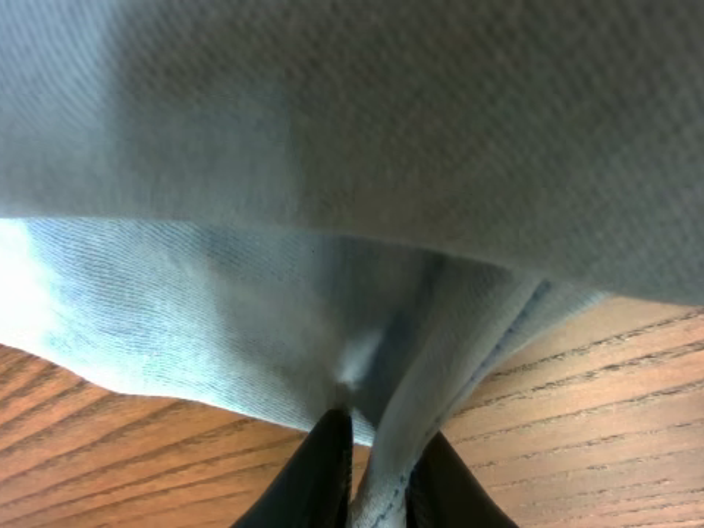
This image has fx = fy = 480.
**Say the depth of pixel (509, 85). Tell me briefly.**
About 3.4 cm from the camera.

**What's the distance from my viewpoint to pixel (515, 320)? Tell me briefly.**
Somewhere near 6.5 cm.

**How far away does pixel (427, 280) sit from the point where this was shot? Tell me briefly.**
Approximately 7.0 cm.

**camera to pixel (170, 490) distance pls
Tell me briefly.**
12.7 cm or so.

